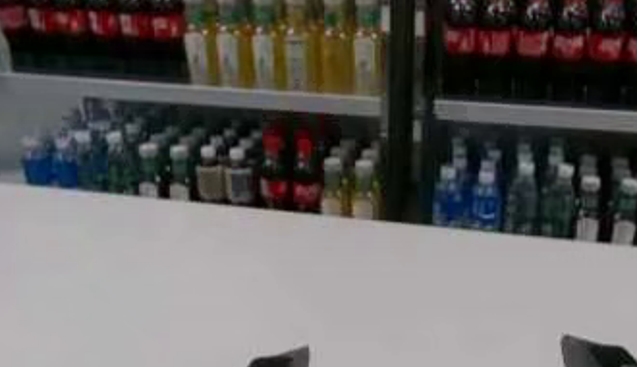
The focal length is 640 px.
<question>what is distance of the point at column 323, row 331 to the camera
Give it in mm.</question>
<answer>Roughly 468 mm.</answer>
<question>How much distance separates the camera from the point at column 375, row 199, in mm?</question>
<answer>About 1412 mm from the camera.</answer>
<question>How much distance lies between the point at column 259, row 124 and the point at column 593, row 70, point to point, in mm?</question>
<answer>About 825 mm apart.</answer>
